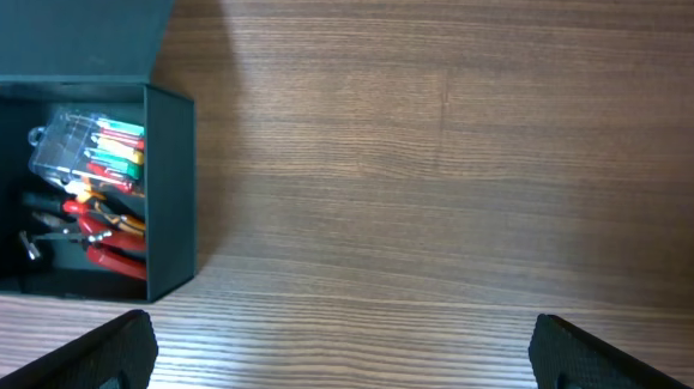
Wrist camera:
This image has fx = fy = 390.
Checking: how far is the spot at pixel (338, 72) from my camera right now? (Unit: m) 0.368
I'm trying to tell which is farther from the camera, the spot at pixel (379, 56) or the spot at pixel (70, 81). spot at pixel (379, 56)
distance camera the spot at pixel (508, 348)
(Unit: m) 0.374
How far from the camera would you say the spot at pixel (575, 41) is? (Unit: m) 0.350
depth from camera for the spot at pixel (634, 71)
(Unit: m) 0.348
